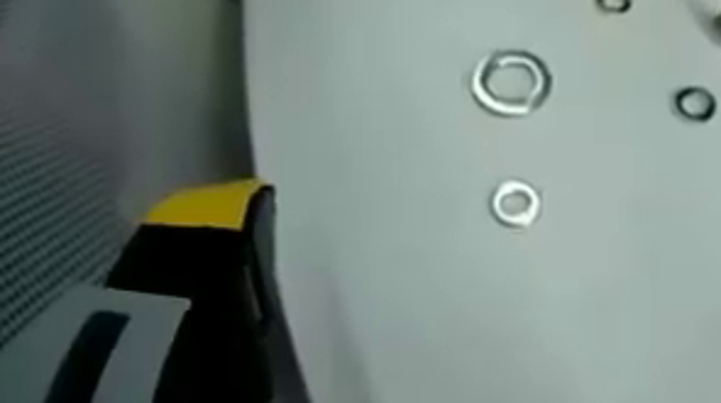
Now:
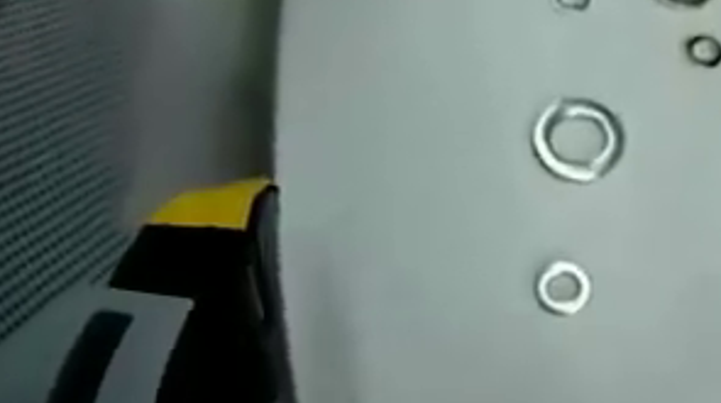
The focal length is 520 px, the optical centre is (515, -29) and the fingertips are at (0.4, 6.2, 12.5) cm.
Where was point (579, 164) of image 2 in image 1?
[515, 101]
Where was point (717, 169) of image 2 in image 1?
[638, 91]
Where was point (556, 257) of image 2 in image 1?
[505, 180]
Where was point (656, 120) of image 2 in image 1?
[578, 60]
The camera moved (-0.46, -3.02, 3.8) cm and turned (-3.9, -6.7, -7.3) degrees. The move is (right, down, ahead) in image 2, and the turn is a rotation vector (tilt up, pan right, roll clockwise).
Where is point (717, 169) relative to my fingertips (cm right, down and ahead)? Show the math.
In image 1: (638, 91)
Lens distortion: too large to triangulate
Estimated depth ≈ 17.8 cm
Right of the camera ≈ 7.7 cm
Down from the camera ≈ 7.6 cm
From the fingertips = (right, down, depth) - fingertips = (7.7, 7.6, 17.8) - (0.4, 6.2, 12.5) = (7.3, 1.4, 5.3) cm
Is that point where the fingertips would close? no
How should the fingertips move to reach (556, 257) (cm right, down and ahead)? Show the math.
In image 1: (505, 180)
Lens distortion: too large to triangulate
Estimated depth ≈ 15.9 cm
Right of the camera ≈ 1.4 cm
Down from the camera ≈ 9.9 cm
From the fingertips = (right, down, depth) - fingertips = (1.4, 9.9, 15.9) - (0.4, 6.2, 12.5) = (1.0, 3.7, 3.4) cm
Is that point where the fingertips would close? no
